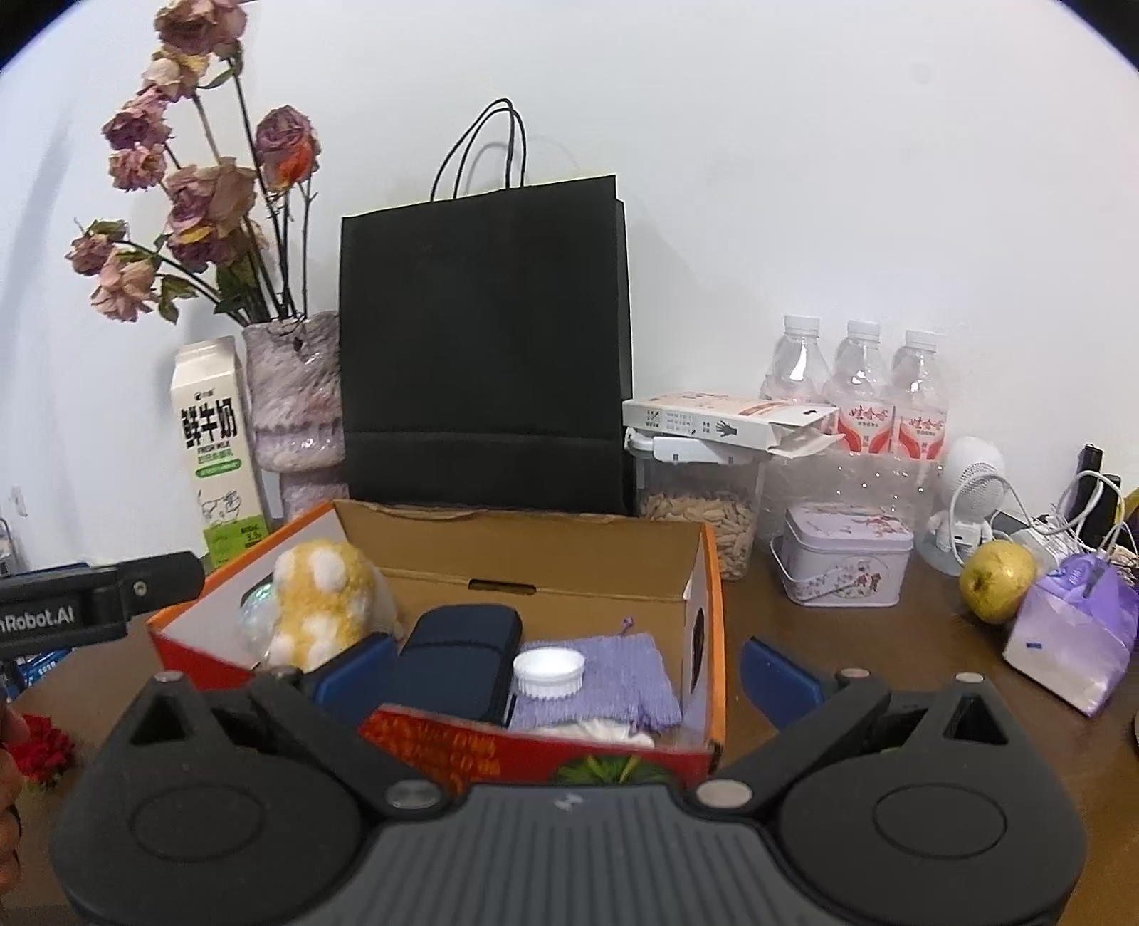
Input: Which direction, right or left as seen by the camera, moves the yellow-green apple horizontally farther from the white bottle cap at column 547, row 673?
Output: right
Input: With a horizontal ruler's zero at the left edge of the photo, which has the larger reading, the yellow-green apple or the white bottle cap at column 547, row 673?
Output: the yellow-green apple
